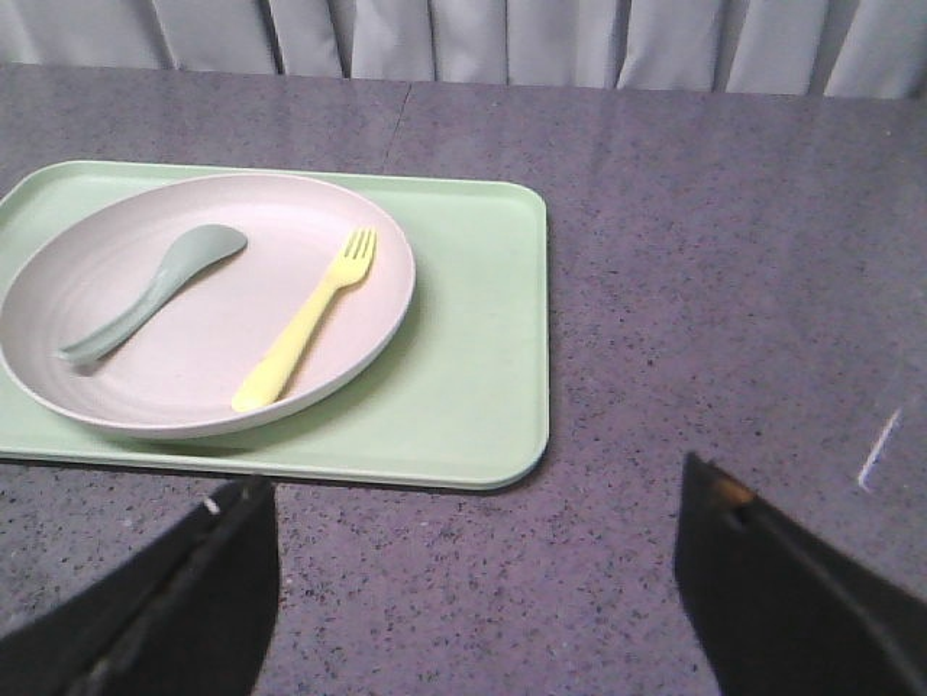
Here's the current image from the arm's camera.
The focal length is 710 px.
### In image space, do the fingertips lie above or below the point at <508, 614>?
above

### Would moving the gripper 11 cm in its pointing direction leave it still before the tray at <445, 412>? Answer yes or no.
yes

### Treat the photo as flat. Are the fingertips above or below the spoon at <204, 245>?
below

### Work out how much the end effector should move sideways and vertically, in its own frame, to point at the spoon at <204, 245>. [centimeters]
16.6 cm to the left / 3.7 cm down

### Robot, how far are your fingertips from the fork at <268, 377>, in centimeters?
roughly 28.7 cm

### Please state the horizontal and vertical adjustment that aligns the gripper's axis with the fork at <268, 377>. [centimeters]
10.7 cm to the left / 8.7 cm down

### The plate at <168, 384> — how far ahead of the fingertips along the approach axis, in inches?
roughly 10.0 in

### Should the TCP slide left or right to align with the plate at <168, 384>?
left

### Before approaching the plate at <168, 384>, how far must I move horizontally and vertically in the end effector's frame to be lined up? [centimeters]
16.2 cm to the left / 9.2 cm down

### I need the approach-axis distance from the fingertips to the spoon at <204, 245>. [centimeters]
roughly 34.3 cm

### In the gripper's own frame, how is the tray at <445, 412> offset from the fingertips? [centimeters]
1.2 cm to the left / 10.0 cm down / 23.7 cm forward

